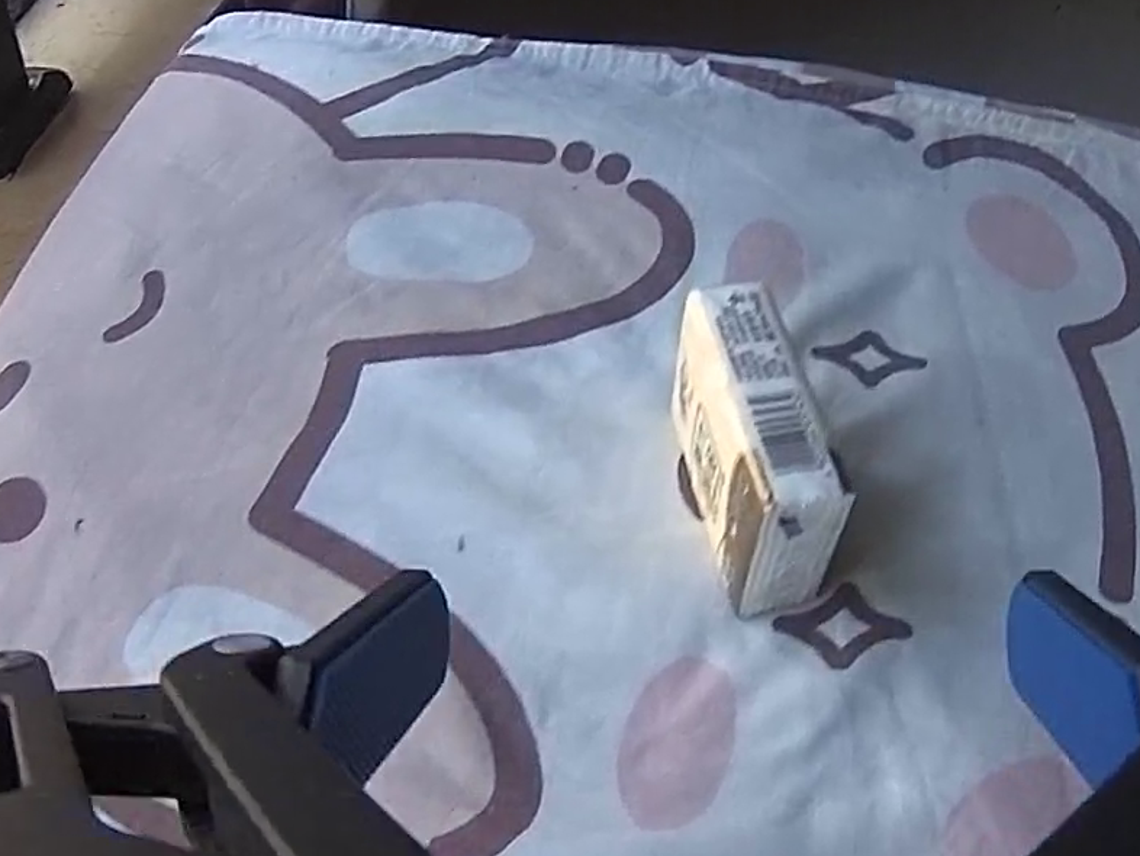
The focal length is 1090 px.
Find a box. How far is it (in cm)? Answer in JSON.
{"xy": [756, 456], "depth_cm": 25.9}
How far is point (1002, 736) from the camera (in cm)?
27.0
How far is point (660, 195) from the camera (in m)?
0.39
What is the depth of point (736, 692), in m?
0.27
